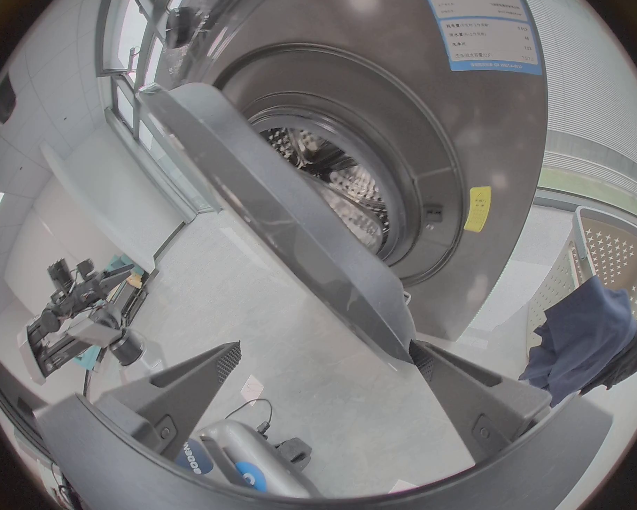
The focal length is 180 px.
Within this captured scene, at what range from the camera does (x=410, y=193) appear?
0.175 m

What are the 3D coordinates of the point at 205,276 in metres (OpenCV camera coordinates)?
(-0.917, 0.174, 1.328)

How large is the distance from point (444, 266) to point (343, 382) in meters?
0.481

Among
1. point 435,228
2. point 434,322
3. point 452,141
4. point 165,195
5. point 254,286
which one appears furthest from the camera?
point 165,195

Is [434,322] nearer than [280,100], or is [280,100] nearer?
[280,100]

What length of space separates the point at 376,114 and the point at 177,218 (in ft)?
10.540

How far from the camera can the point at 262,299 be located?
35.16 inches

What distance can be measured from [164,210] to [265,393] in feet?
9.570

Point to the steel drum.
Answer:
(336,185)

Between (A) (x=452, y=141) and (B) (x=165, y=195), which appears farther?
(B) (x=165, y=195)

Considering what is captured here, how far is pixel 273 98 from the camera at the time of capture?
0.153m

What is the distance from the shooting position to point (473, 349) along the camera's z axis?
382 mm

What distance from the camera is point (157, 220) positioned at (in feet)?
6.933

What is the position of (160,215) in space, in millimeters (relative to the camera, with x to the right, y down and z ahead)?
(-2360, -577, 2137)

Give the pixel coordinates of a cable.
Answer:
(270,405)

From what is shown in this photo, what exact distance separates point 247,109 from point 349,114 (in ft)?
0.443

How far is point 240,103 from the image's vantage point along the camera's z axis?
17.5 cm

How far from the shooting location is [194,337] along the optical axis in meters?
0.922

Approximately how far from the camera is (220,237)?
169.5 centimetres
